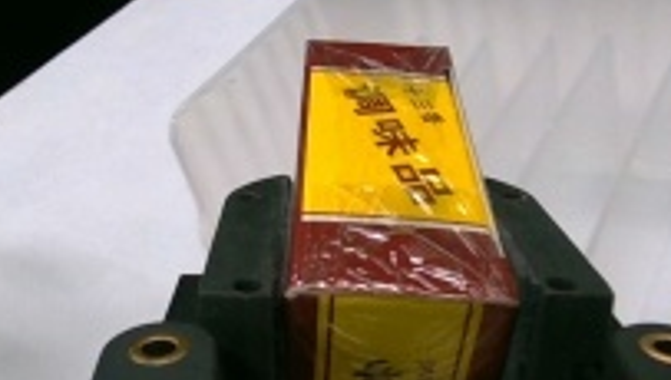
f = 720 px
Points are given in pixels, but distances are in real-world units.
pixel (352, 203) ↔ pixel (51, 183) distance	38.2 centimetres
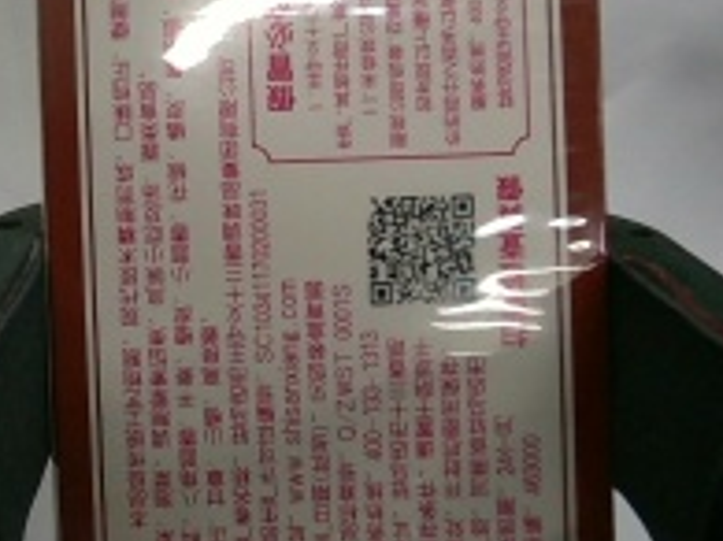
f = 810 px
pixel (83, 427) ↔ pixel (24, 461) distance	0.6 centimetres
